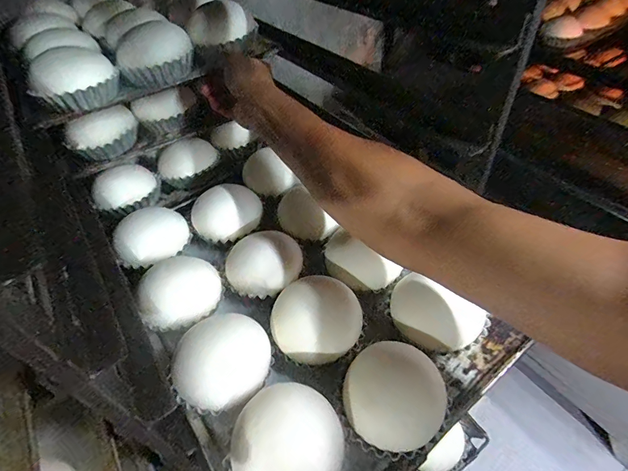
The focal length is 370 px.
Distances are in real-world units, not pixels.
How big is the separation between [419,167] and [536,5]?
13.2 centimetres

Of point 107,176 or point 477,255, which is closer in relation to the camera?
point 477,255

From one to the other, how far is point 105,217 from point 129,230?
0.077 m

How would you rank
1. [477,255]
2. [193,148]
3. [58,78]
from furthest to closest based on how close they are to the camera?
[193,148] → [58,78] → [477,255]

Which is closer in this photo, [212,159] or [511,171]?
[212,159]

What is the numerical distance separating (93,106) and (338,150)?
30.1cm

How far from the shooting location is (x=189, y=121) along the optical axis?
54.3 cm

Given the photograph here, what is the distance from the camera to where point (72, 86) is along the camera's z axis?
0.410 meters

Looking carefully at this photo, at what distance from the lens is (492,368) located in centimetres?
35.8

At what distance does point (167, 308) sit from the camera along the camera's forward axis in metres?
0.383

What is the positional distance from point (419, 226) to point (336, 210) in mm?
88

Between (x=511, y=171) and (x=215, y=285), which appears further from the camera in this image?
(x=511, y=171)

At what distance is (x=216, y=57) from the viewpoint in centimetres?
48.8

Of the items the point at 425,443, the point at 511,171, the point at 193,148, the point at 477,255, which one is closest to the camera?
the point at 477,255

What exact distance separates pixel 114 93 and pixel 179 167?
0.132 metres

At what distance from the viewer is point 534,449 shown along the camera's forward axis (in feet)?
3.737

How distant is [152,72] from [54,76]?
102 mm

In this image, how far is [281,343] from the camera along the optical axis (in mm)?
363

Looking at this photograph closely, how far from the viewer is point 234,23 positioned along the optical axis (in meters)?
0.482

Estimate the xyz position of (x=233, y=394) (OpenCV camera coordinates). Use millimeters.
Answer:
(-73, 145, 337)

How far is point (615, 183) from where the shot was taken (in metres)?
0.675

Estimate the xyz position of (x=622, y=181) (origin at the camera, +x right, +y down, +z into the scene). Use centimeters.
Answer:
(56.0, -9.8, 67.0)

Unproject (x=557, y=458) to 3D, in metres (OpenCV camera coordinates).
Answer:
(0.733, 0.671, 1.107)
